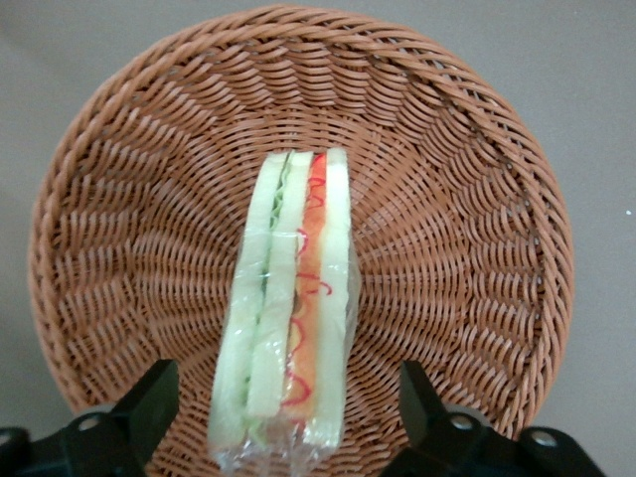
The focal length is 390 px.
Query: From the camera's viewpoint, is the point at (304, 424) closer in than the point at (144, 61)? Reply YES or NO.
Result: YES
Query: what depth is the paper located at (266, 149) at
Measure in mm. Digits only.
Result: Can't see any paper
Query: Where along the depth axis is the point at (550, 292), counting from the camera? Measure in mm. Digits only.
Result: 191
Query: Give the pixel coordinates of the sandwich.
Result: (288, 318)
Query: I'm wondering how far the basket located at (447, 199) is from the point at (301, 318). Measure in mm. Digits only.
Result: 128
